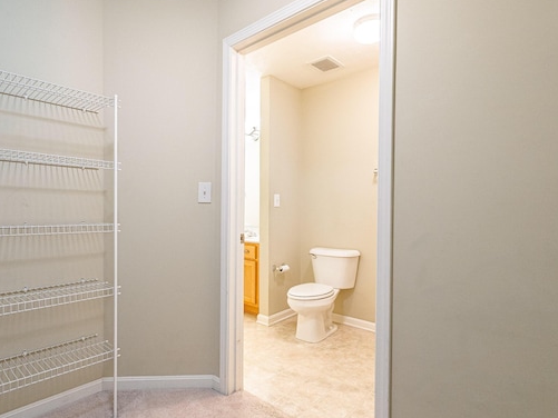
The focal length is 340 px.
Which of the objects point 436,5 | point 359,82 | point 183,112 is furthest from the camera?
point 359,82

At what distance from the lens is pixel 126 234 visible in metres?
1.94

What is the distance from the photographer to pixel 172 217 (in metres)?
2.01

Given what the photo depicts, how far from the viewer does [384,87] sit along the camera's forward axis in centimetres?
133

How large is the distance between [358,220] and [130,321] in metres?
2.15

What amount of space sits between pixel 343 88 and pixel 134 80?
2.05 meters

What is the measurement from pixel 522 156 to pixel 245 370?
2.04 m

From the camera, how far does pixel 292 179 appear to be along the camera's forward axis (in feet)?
11.6

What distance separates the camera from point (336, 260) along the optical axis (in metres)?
3.14

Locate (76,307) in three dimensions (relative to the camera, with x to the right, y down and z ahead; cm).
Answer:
(-116, 56, 183)

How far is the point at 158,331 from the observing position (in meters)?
2.00

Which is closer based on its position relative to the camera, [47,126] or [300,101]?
[47,126]

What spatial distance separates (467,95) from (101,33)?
1966mm

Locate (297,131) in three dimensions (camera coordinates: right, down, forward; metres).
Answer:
(0.19, -0.82, 3.60)

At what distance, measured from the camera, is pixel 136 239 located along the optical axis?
1962 mm

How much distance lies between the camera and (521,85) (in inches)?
42.3

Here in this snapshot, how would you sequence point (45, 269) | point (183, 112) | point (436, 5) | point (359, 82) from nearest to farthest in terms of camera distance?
point (436, 5), point (45, 269), point (183, 112), point (359, 82)

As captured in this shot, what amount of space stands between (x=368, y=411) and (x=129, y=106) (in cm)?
222

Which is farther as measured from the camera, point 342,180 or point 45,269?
point 342,180

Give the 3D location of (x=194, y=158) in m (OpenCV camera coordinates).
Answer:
(-0.52, -0.31, 2.03)

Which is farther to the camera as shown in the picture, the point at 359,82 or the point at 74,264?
the point at 359,82

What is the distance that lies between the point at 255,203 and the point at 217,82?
218cm

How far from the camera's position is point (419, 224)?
126 centimetres
